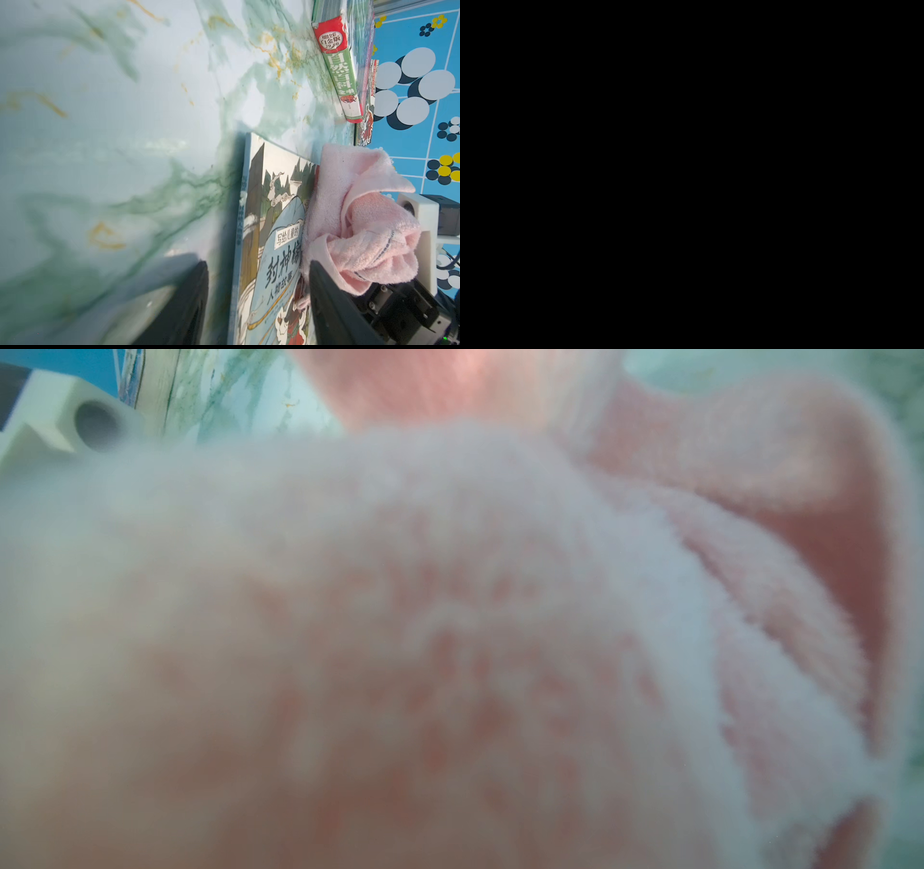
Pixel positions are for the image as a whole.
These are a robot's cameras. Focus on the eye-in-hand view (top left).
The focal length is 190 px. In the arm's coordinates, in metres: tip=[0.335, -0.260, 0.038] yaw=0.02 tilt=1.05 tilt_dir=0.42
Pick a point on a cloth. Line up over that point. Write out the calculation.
Cloth: pixel (357, 224)
Going straight down, the gripper lands at: (221, 257)
Error right in the picture ≈ 0.121 m
Error up in the picture ≈ -0.014 m, ignoring height (the point only appears above the landing spot because of the viewpoint)
Picture right, in the arm's axes = (cos(yaw), sin(yaw)) = (cos(0.02), sin(0.02)) = (1.000, 0.020)
Picture up, in the arm's axes = (-sin(yaw), cos(yaw)) = (-0.020, 1.000)
Move = error right × picture right + error up × picture up = 0.121 × (1.000, 0.020) + (-0.014) × (-0.020, 1.000) = (0.121, -0.012) m
Goal = tip + move = (0.335, -0.260) + (0.121, -0.012) = (0.456, -0.272) m
Distance to move = √(0.121² + (-0.012)²) = 0.122 m
Already lined up (within 0.02 m)? 0.122 ≥ 0.02, so no
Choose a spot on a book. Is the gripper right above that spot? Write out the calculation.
Book: pixel (277, 227)
Going straight down, the gripper lands at: (221, 257)
Error right in the picture ≈ 0.055 m
Error up in the picture ≈ -0.003 m
Picture right, in the arm's axes = (cos(yaw), sin(yaw)) = (cos(0.02), sin(0.02)) = (1.000, 0.020)
Picture up, in the arm's axes = (-sin(yaw), cos(yaw)) = (-0.020, 1.000)
Move = error right × picture right + error up × picture up = 0.055 × (1.000, 0.020) + (-0.003) × (-0.020, 1.000) = (0.055, -0.002) m
Goal = tip + move = (0.335, -0.260) + (0.055, -0.002) = (0.390, -0.262) m
Distance to move = √(0.055² + (-0.002)²) = 0.055 m
Lined up (within 0.02 m)? 0.055 ≥ 0.02, so no
